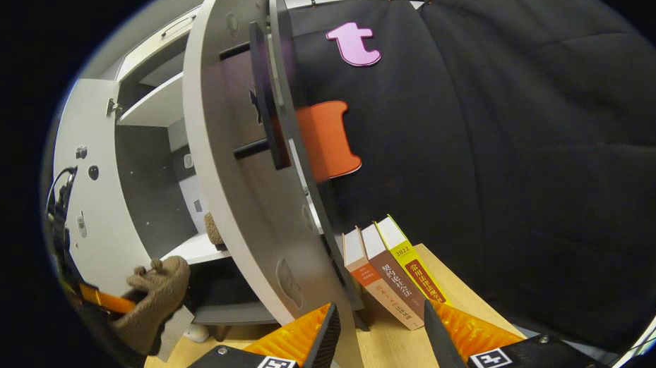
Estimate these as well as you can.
Seen from the camera, the spot at pixel (274, 54) lies at a depth of 34.5 cm.
The open grey cabinet door at pixel (239, 172) has a depth from the camera of 15.8 cm.
The actual distance between the spot at pixel (534, 232) and the open grey cabinet door at pixel (239, 172) is close to 94.9 cm.
Looking at the spot at pixel (447, 222) and the spot at pixel (534, 232), the camera sits closer to the spot at pixel (534, 232).
A straight line from the spot at pixel (274, 54) to the spot at pixel (341, 166) would be 53.9 cm long.
The z-distance from the camera to the spot at pixel (342, 131) is 81.0 cm.
The camera is separated from the spot at pixel (523, 149) by 55.5 cm.
Between the spot at pixel (241, 136) and the spot at pixel (341, 166), the object deeper in the scene is the spot at pixel (341, 166).
